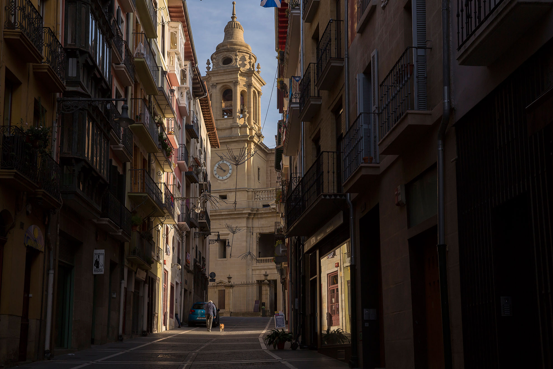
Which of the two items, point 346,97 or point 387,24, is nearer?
point 387,24

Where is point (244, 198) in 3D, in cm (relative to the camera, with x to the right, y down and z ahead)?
(-334, 147, 6832)

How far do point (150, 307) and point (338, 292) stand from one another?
17770 millimetres

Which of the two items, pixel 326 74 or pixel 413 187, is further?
pixel 326 74

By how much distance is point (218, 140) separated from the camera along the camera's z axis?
63317 millimetres

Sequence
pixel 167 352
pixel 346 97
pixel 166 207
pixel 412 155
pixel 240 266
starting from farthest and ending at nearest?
pixel 240 266 > pixel 166 207 > pixel 167 352 > pixel 346 97 > pixel 412 155

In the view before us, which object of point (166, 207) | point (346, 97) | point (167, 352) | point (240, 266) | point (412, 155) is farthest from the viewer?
point (240, 266)

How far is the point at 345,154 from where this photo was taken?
45.7ft

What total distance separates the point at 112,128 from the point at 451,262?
15.3 m

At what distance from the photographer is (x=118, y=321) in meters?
24.2

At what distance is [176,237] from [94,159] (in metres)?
21.8

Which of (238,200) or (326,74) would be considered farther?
(238,200)

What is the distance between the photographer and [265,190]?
226 feet

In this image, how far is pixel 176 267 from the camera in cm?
3979

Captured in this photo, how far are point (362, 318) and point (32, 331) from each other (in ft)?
24.0

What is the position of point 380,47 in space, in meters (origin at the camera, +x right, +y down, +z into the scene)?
(1.90, -2.51, 12.10)

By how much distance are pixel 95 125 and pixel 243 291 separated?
149 feet

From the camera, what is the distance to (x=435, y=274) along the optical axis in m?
9.79

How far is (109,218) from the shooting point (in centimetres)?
2068

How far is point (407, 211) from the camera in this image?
10.7m

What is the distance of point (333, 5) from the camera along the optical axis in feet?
54.5

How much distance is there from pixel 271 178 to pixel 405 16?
202 feet

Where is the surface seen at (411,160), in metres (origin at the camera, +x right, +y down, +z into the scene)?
(2.11, -0.37, 10.32)
